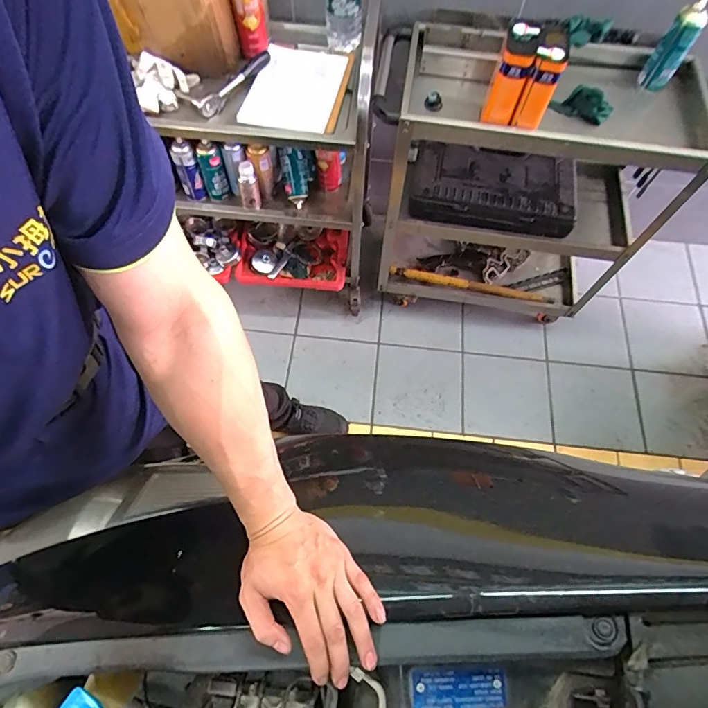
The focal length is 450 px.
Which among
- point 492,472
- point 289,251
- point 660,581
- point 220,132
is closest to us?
point 660,581

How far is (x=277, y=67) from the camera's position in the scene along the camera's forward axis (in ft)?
4.01

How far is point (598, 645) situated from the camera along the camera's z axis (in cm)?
44.1

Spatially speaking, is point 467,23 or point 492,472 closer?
point 492,472

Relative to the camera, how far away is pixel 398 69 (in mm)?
1113

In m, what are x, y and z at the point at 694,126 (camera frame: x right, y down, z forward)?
(0.832, -0.556, 1.097)

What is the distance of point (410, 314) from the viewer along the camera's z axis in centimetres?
169.5

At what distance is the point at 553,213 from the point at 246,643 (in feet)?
4.04

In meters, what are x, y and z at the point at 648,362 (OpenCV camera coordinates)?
(1.081, 0.032, 1.651)

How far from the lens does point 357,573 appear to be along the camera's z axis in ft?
1.54

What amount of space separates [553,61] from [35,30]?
0.90 metres

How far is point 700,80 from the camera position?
3.471ft

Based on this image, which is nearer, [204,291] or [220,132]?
[204,291]

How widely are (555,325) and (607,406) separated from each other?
0.34 metres

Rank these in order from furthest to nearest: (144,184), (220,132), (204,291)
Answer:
(220,132)
(204,291)
(144,184)

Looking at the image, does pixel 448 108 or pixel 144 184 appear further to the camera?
pixel 448 108

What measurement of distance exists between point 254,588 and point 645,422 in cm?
160.6

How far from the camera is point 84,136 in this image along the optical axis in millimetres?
237

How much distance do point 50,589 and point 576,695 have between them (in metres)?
0.61

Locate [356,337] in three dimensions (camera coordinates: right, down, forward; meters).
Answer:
(0.009, -0.063, 1.659)

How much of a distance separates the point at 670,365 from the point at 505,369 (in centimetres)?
61.7

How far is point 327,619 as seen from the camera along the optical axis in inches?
17.33

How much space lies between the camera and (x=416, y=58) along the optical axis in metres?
1.07
